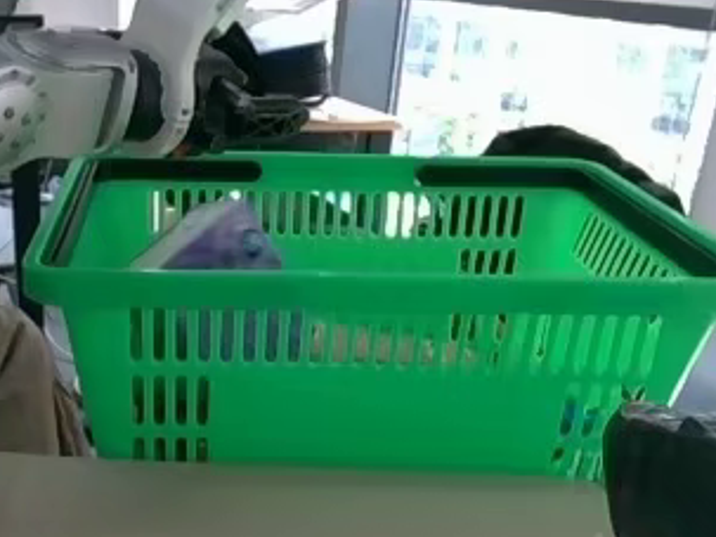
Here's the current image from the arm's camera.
Tell me if the spot at 145,8 is nearer to the camera than 600 mm.
=> Yes.
how far away is the spot at 580,443 from the spot at 154,13
Answer in millimetres.
=> roughly 322 mm
How far away from the viewer does the spot at 187,36 sit (millimetres)?
=> 448 mm, roughly.
In terms of distance from the camera, does the spot at 102,339 exceed the spot at 320,206?
=> No.
Depth to the spot at 580,443, please. Answer in millimetres.
=> That's 536 mm.
For this image, determine the depth of the spot at 249,408. Answer in millimetres.
=> Estimated at 493 mm.
What distance separates the spot at 154,13 from the camera (millimetres)?
=> About 449 mm from the camera.
